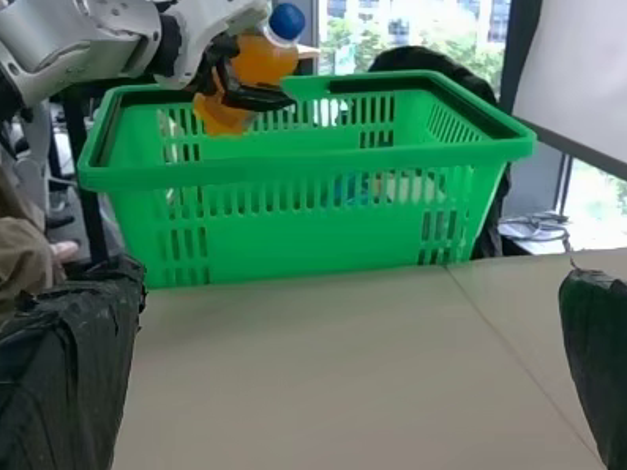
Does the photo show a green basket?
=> Yes
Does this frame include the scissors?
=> No
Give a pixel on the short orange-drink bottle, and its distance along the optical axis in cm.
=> (247, 57), 50 centimeters
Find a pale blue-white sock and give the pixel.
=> No pale blue-white sock in view
